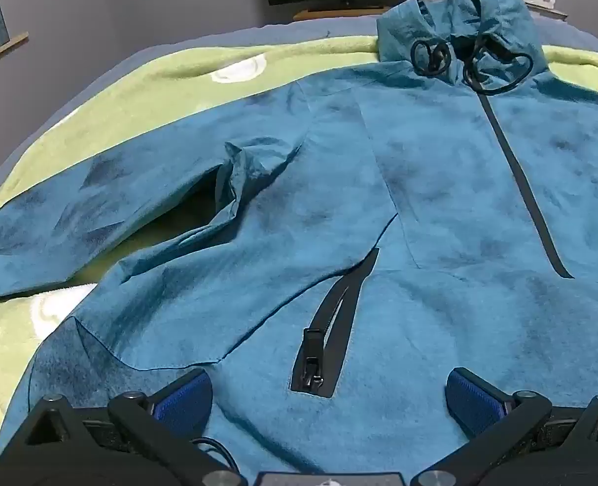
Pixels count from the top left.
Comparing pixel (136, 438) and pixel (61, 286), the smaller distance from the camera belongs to pixel (136, 438).
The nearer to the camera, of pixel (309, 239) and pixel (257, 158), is pixel (309, 239).
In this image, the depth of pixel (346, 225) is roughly 31.9 centimetres.
